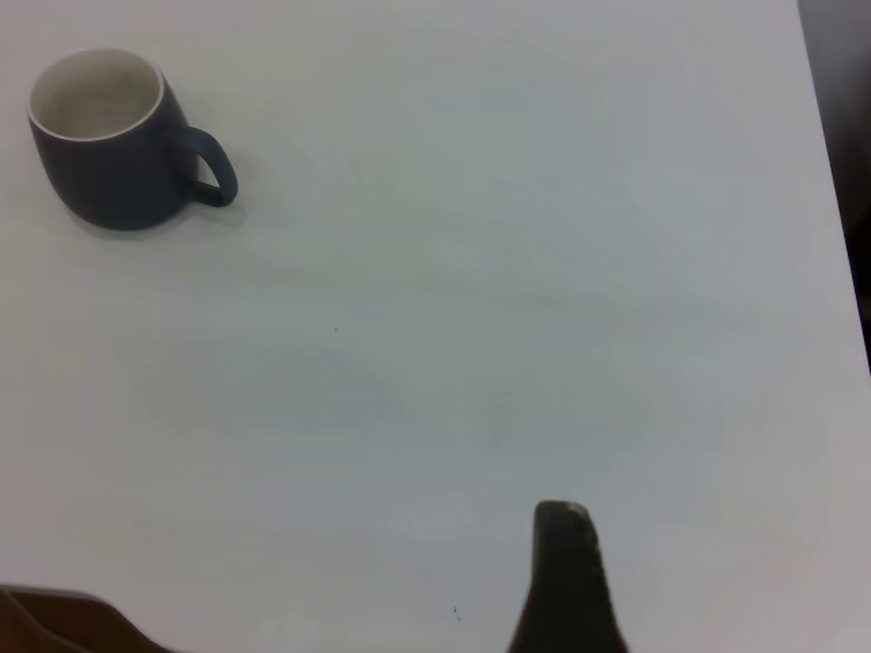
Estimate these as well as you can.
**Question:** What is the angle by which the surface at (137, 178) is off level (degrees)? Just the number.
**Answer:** 88

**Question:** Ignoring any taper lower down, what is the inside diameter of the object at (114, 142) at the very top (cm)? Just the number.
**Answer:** 8

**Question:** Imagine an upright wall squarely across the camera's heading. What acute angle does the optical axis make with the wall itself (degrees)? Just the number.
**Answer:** 29

